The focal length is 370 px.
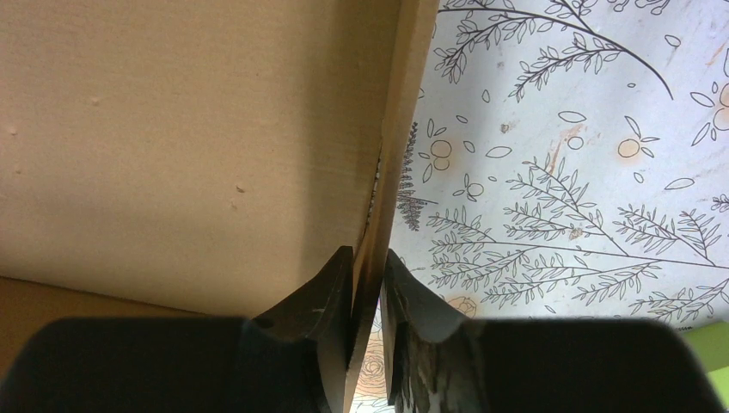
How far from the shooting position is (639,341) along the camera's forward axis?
0.032 meters

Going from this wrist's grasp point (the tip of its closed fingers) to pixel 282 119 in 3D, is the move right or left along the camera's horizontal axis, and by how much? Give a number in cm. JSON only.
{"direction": "left", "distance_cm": 3.5}

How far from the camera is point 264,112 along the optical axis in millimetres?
155

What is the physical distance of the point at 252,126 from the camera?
0.157 metres

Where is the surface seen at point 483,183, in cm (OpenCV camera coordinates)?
(5.1, -1.2, 16.4)

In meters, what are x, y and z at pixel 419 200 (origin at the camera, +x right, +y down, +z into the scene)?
(0.023, -0.005, 0.169)

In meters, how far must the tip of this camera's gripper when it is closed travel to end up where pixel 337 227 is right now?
0.028

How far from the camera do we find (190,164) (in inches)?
6.51

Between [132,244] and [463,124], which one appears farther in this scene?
[132,244]

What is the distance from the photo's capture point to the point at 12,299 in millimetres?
193

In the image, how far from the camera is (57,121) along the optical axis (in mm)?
161

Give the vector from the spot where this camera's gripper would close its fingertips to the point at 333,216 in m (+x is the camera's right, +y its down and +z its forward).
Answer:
(-0.015, -0.016, 0.021)

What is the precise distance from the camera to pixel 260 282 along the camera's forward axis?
0.186m

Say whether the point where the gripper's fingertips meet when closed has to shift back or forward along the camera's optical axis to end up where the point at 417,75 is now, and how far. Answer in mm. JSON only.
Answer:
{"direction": "back", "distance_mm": 29}

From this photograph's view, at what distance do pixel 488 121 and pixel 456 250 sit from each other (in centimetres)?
6.1

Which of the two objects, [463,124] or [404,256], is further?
[404,256]

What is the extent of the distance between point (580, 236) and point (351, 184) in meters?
0.108

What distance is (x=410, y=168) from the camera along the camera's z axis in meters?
0.164

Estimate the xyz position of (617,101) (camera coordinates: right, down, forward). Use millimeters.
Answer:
(101, -44, 149)

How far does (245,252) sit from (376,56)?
108 millimetres

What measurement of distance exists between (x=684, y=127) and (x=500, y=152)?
0.074 m

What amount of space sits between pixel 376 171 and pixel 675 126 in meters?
0.125

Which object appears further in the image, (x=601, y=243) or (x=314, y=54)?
(x=601, y=243)

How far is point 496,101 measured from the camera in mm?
152

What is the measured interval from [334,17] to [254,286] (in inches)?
5.05
